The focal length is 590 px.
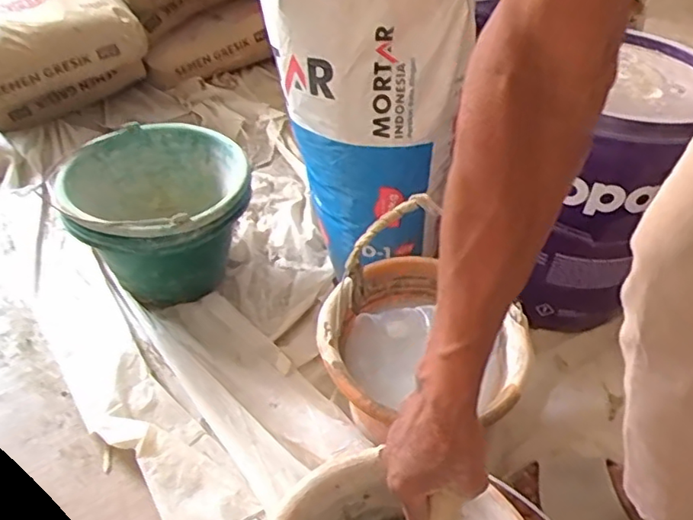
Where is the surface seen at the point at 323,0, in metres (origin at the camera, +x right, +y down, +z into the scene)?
(-0.026, -0.300, 0.687)

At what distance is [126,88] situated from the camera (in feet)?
4.25

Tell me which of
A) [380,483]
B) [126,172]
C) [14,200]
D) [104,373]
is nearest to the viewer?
[380,483]

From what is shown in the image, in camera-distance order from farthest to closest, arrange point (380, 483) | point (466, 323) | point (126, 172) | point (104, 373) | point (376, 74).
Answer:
point (126, 172) → point (104, 373) → point (376, 74) → point (380, 483) → point (466, 323)

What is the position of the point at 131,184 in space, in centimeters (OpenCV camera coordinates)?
(-33.9, -11.9, 93.9)

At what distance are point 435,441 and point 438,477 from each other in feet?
0.12

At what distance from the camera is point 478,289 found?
0.37 metres

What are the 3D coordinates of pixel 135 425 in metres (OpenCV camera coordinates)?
(-0.260, 0.204, 0.732)

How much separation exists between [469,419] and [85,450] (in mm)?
552

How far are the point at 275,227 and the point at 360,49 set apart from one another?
0.44 metres

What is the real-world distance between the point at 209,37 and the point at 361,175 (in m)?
0.79

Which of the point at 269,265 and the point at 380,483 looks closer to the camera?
the point at 380,483

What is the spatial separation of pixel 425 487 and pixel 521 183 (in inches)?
9.89

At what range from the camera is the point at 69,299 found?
92.6cm

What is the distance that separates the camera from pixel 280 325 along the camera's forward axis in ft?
2.97

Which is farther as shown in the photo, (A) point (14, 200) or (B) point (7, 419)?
(A) point (14, 200)

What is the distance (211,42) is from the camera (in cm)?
137.8

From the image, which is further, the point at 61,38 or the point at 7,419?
the point at 61,38

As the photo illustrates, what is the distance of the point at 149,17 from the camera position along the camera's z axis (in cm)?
127.8

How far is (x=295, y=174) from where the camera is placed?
1.21 metres

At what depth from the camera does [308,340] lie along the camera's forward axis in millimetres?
879

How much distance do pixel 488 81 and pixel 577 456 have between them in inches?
22.70

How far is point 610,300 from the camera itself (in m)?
0.87
